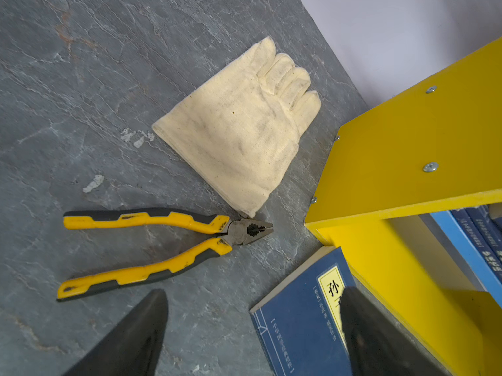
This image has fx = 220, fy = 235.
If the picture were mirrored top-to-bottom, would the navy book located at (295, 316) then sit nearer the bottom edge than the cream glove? No.
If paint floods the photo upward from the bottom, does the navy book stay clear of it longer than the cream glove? No.
